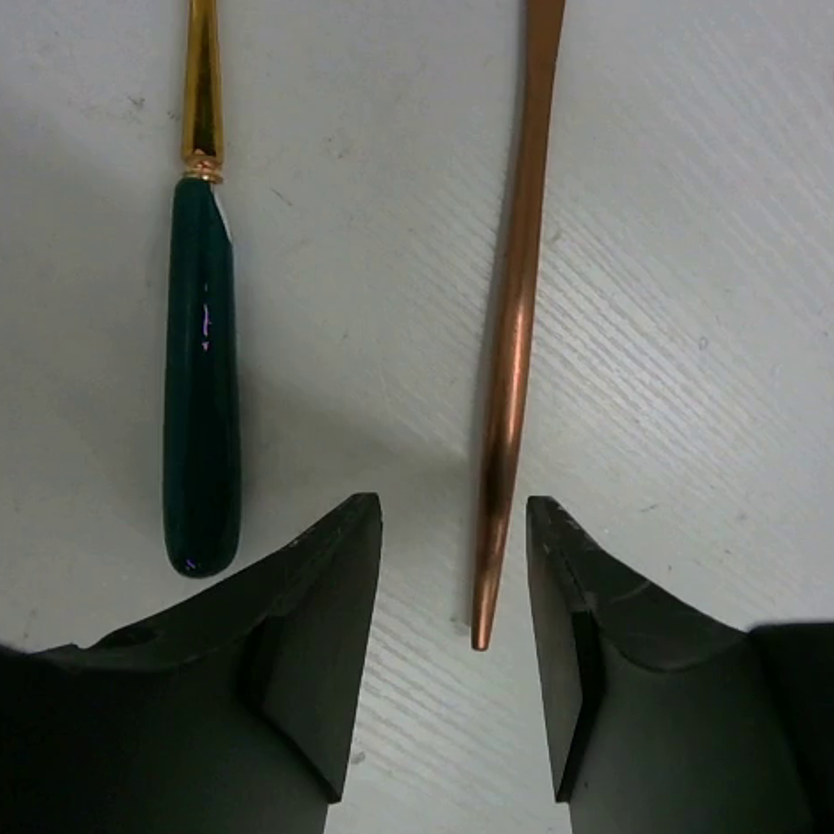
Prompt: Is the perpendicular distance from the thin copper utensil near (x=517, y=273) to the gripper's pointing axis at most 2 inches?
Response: yes

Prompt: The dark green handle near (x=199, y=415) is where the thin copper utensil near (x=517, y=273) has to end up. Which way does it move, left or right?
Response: left

